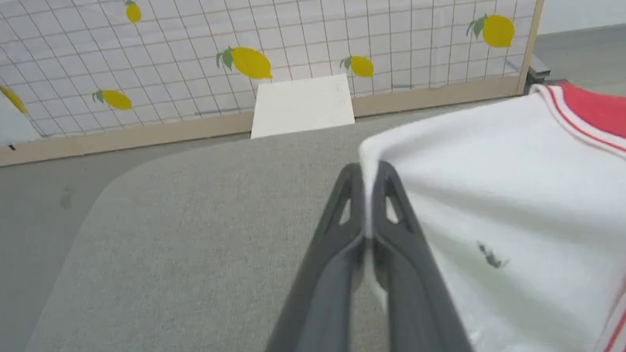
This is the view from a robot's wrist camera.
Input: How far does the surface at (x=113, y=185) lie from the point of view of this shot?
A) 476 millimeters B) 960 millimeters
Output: A) 476 millimeters
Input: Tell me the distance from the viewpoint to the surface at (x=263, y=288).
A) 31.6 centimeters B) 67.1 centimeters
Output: A) 31.6 centimeters
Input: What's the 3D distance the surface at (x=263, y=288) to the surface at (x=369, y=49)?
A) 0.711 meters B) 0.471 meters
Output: A) 0.711 meters
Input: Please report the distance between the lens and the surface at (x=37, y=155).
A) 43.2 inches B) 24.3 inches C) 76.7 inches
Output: A) 43.2 inches
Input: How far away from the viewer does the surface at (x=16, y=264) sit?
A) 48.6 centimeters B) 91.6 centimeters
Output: B) 91.6 centimeters
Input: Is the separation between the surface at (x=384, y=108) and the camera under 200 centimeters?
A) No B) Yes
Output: B) Yes
